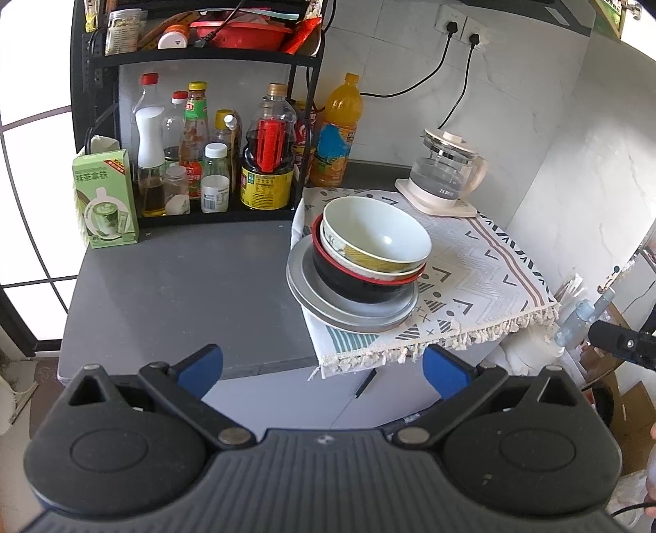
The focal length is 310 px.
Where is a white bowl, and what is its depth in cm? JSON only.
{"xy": [376, 233], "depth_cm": 48.2}
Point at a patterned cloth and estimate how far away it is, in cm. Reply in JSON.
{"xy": [483, 282], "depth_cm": 61.3}
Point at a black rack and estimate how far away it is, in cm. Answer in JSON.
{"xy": [205, 56], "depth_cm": 36.7}
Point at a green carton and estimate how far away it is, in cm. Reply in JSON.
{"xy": [106, 201], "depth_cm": 40.4}
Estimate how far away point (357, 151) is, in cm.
80.7
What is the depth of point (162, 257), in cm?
47.8
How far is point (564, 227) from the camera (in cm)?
103.1
